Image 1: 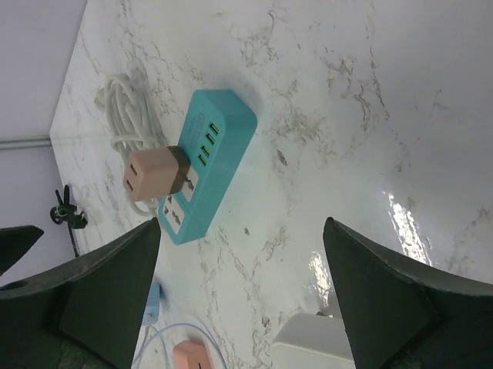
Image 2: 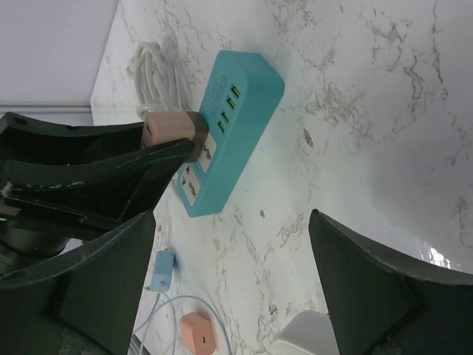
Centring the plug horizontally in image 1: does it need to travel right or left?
Right.
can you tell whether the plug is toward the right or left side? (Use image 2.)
Left.
